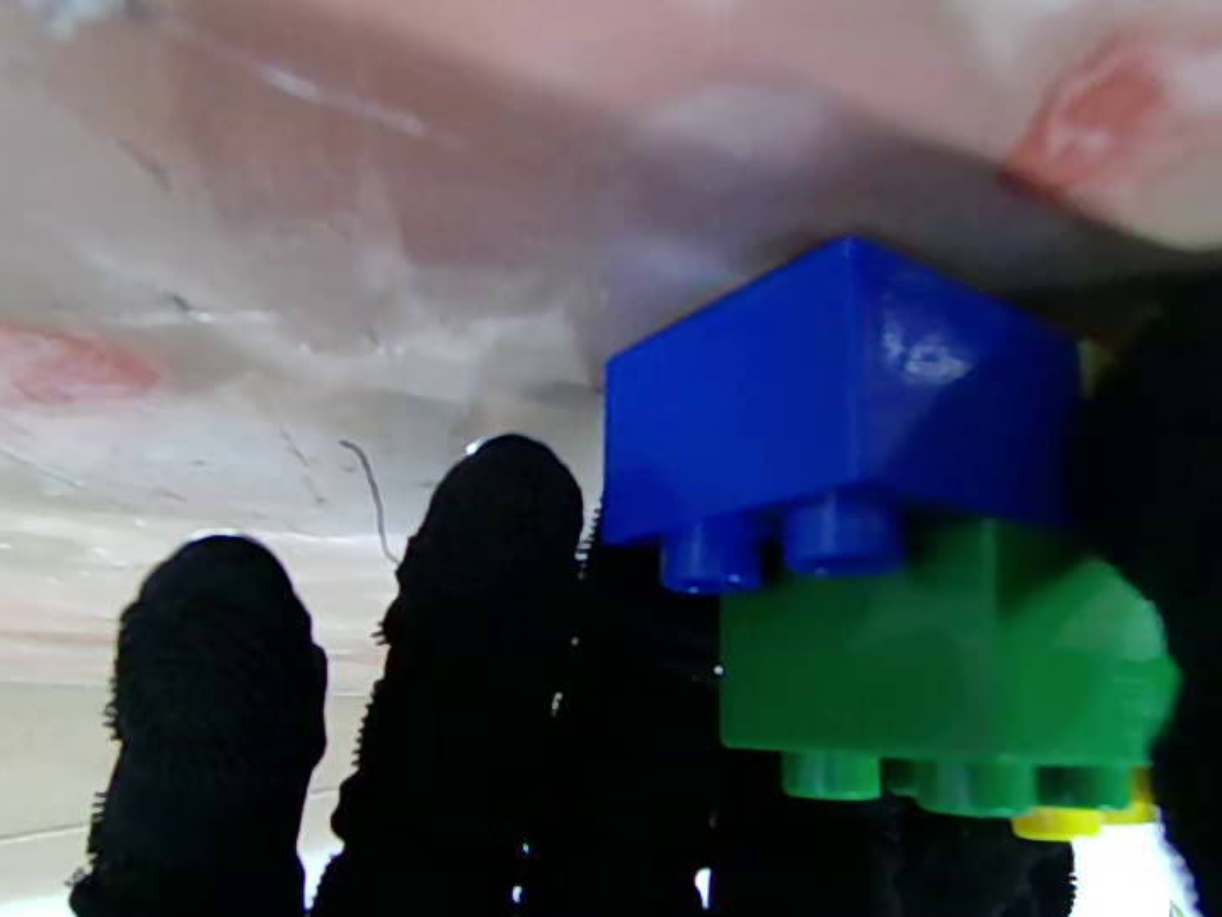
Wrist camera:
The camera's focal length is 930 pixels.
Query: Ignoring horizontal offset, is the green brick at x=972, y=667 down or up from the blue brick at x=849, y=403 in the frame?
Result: down
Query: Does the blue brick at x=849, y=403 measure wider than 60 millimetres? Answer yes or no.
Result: no
